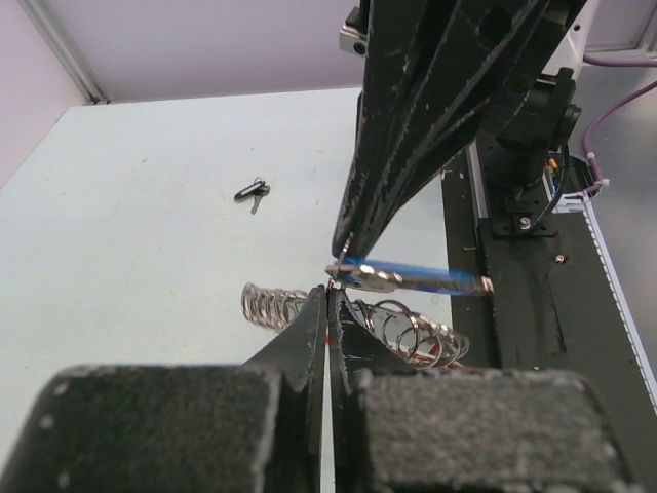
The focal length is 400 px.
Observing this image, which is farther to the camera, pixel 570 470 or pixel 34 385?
pixel 34 385

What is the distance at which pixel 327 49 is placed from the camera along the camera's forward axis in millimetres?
730

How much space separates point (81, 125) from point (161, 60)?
0.651ft

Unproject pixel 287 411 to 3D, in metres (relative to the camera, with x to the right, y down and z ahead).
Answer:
(-0.005, 0.018, 0.043)

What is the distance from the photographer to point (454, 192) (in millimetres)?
527

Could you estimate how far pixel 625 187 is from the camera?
0.486 meters

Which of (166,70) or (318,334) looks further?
(166,70)

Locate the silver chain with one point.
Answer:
(272, 305)

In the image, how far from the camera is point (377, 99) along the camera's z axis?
0.400 feet

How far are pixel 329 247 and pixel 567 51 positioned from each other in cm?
31.3

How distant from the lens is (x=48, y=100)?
745 millimetres

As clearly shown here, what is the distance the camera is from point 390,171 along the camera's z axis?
128 mm

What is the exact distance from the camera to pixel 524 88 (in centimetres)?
15.2

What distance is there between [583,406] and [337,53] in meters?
0.793

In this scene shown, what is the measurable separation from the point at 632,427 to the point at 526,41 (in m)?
0.350

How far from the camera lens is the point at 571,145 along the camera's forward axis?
54.2cm

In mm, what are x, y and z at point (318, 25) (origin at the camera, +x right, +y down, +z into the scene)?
(-23, -393, 698)

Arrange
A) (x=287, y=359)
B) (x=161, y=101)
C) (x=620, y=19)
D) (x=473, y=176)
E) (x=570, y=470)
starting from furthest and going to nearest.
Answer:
(x=161, y=101) > (x=620, y=19) > (x=473, y=176) > (x=287, y=359) > (x=570, y=470)

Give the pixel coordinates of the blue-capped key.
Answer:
[416, 276]
